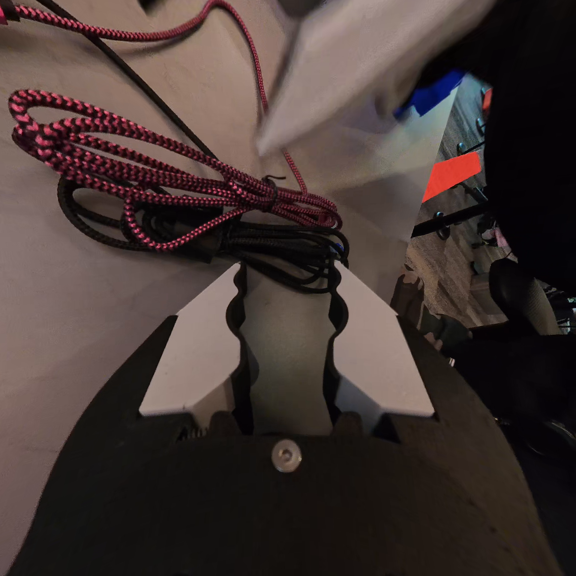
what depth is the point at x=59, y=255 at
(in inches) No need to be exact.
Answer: The point at x=59, y=255 sits about 4 in away.
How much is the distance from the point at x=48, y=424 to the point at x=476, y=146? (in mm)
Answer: It's about 3871 mm.
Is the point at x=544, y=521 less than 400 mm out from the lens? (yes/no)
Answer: yes
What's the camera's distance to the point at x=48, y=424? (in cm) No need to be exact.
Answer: Roughly 10 cm.
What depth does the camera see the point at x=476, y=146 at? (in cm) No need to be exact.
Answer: I'd say 276 cm.
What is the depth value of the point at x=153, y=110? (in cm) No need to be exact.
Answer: 14 cm.
